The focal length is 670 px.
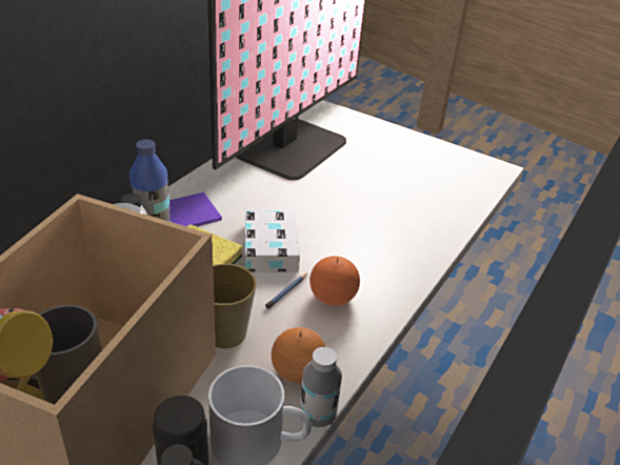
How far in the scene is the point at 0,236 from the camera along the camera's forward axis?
133.2 centimetres

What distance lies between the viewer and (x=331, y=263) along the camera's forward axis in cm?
103.3

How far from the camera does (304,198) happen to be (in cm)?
130.0

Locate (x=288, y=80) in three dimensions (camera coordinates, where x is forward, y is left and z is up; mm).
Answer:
(1322, 42, 300)

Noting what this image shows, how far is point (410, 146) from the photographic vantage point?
4.884 ft

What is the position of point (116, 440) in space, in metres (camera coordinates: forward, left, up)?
(0.736, 0.213, -0.229)

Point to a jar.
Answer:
(181, 427)

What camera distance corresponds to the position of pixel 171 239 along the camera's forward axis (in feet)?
2.799

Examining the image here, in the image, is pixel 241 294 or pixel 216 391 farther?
pixel 241 294

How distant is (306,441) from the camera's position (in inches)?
33.87

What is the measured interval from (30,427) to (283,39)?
2.784 ft

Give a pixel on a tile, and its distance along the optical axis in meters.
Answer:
(194, 210), 1.230 meters

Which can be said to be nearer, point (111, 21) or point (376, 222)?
point (376, 222)

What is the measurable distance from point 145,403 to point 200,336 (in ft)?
0.433

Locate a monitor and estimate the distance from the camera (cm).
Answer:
(280, 68), 127.9 cm

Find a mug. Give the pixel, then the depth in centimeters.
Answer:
(250, 404), 88.1 centimeters

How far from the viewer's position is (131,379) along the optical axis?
73.0cm

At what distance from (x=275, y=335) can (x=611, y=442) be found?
4.611 ft

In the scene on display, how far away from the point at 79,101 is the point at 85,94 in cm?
2.1

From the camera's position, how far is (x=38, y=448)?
659mm

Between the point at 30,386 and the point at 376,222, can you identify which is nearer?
the point at 30,386
